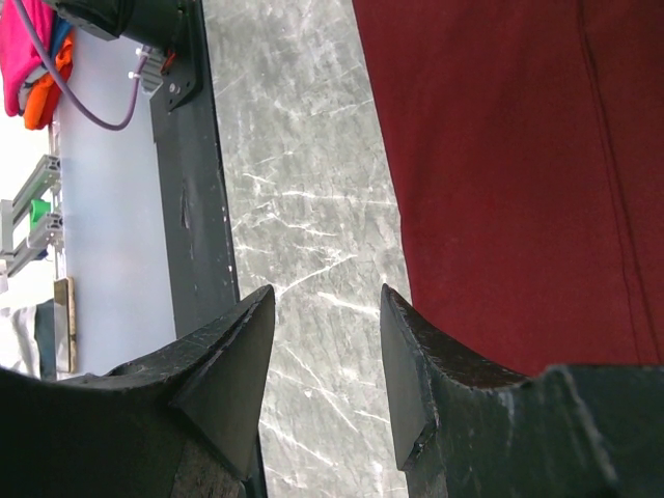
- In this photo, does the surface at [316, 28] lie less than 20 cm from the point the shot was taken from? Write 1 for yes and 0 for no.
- 0
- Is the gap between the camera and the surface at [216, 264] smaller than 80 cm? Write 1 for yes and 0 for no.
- 1
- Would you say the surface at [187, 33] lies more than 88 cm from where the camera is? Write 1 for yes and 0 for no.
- 0
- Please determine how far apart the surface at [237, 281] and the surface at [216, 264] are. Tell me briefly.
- I get 3.6 cm.
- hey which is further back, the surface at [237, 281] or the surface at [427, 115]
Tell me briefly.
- The surface at [237, 281], it's more distant.
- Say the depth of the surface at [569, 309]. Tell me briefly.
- Roughly 21.2 cm.
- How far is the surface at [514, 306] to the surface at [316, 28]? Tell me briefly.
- They're about 27.8 cm apart.
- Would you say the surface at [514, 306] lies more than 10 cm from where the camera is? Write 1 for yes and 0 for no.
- 1
